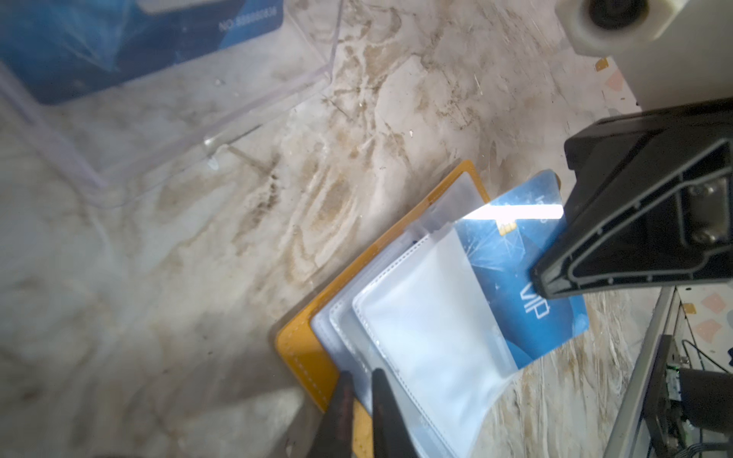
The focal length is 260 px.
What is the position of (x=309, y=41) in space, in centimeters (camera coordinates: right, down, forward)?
(-2.5, -9.1, 12.5)

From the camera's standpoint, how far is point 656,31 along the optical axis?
94mm

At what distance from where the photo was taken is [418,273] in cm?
10.5

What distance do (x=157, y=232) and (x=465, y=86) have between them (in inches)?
8.68

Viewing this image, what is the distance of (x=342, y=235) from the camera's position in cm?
11.5

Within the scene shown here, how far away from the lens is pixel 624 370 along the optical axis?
0.278 m

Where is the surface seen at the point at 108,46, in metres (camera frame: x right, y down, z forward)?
(-0.067, -0.048, 0.068)

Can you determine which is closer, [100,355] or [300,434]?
[100,355]

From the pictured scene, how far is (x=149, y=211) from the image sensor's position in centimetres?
7.9

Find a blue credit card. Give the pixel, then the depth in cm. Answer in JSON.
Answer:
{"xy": [516, 257], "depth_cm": 11.5}

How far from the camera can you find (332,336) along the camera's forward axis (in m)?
0.095

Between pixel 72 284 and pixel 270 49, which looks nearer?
pixel 72 284

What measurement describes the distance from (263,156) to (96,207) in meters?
0.051

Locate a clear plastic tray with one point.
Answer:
(238, 119)

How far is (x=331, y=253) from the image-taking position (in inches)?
4.35

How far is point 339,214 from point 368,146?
0.041 metres

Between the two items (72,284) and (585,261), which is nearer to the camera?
(72,284)

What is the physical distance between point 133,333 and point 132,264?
18 mm

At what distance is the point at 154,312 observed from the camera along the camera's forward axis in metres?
0.076
